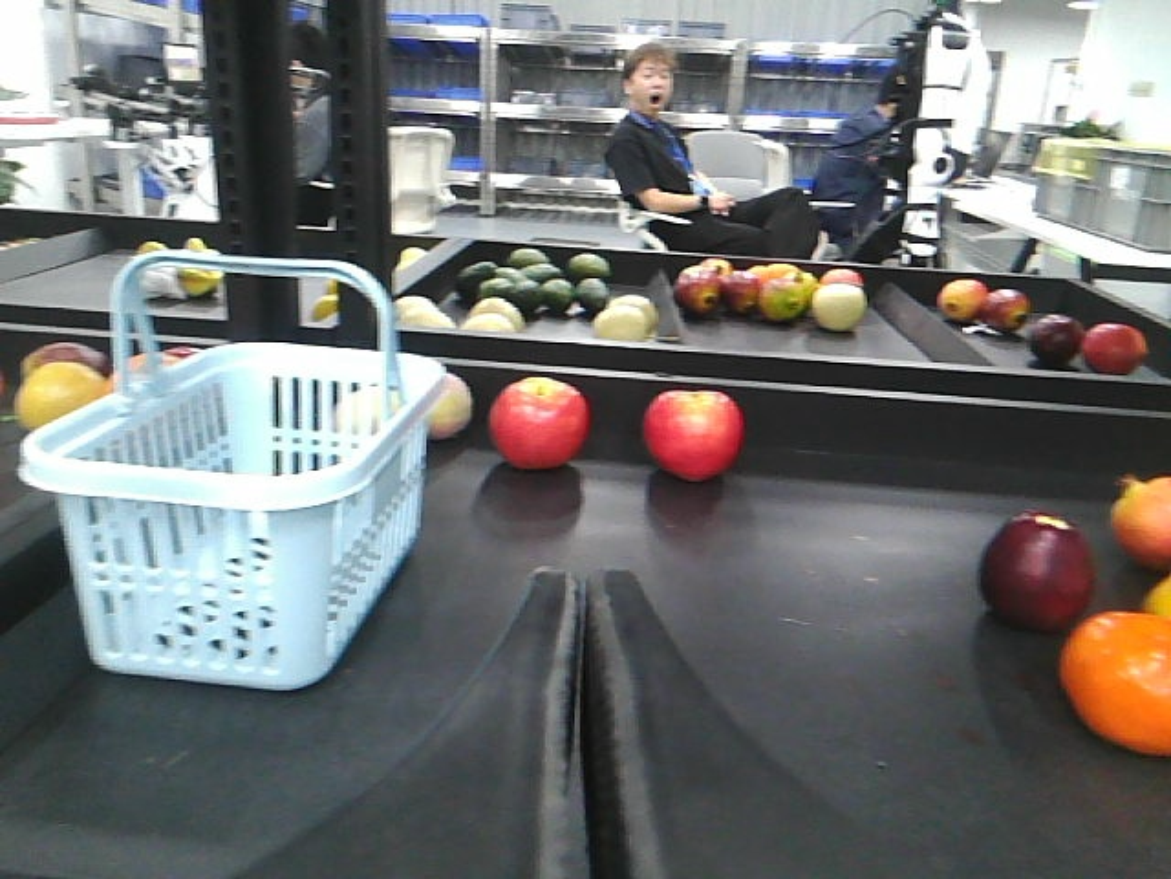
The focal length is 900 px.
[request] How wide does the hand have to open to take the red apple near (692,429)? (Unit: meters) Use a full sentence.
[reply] The red apple near (692,429) has a width of 0.097 meters.
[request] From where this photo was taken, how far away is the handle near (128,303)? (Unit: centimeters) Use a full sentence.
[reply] The handle near (128,303) sits 59.1 centimeters from the camera.
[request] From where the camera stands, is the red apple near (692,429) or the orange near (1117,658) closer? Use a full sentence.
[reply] Checking the red apple near (692,429) against the orange near (1117,658), the one with less depth is the orange.
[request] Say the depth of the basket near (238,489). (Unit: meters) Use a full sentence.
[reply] Looking through the camera, the basket near (238,489) is about 0.482 meters away.
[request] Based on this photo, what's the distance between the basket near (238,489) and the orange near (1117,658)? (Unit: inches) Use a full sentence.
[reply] In the real scene, the basket near (238,489) and the orange near (1117,658) are separated by 20.3 inches, point to point.
